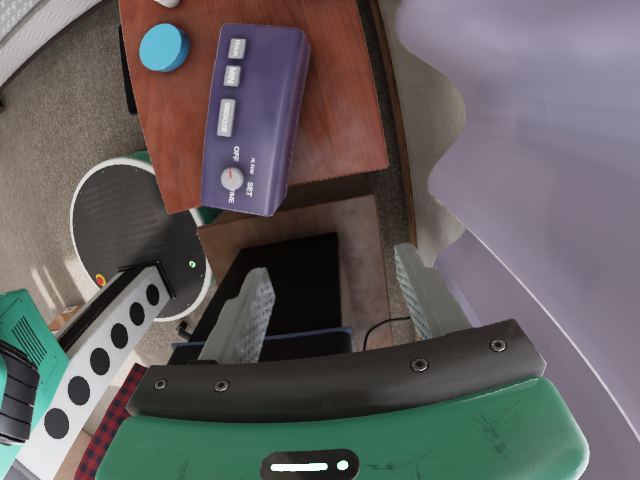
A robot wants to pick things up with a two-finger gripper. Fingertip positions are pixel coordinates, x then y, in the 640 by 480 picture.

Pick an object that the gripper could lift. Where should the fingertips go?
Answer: [[155, 77], [180, 20]]

